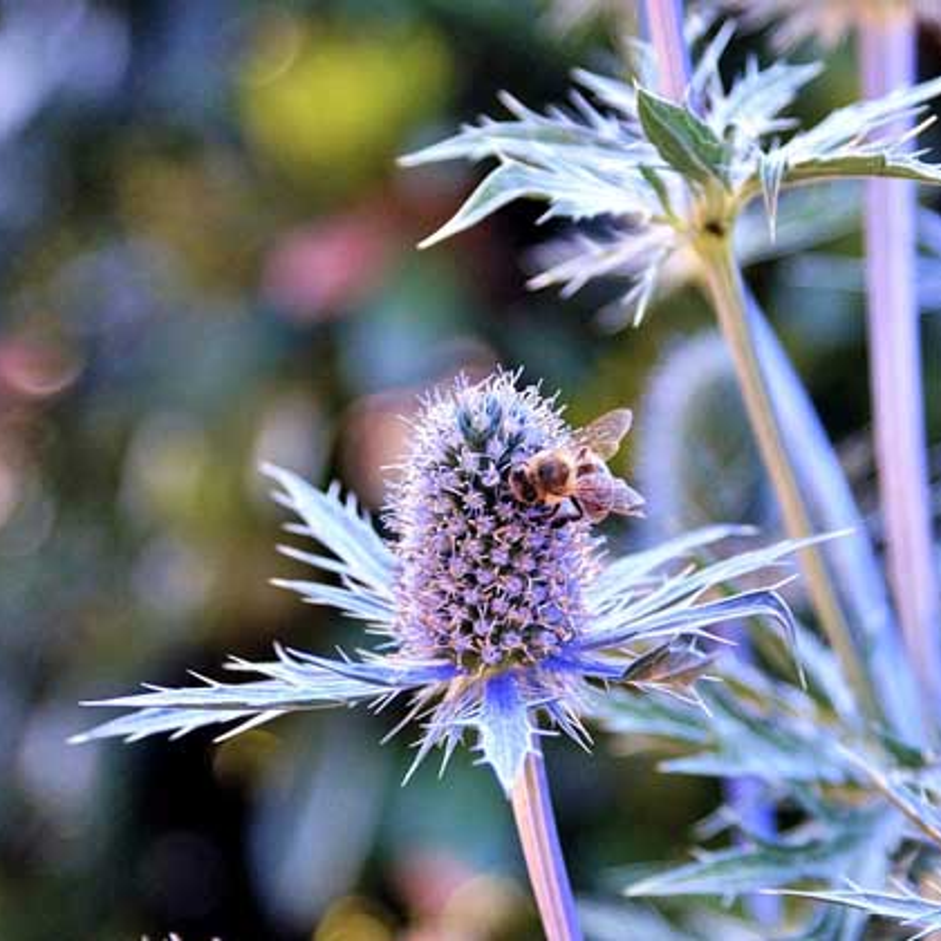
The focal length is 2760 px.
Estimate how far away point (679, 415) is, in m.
0.415
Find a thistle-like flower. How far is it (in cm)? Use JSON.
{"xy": [469, 594], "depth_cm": 27.4}
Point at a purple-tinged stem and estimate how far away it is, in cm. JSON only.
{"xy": [899, 373], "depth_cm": 33.3}
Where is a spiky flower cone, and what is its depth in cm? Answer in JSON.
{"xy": [485, 534], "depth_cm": 27.8}
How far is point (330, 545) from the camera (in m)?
0.286
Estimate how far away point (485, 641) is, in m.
0.275
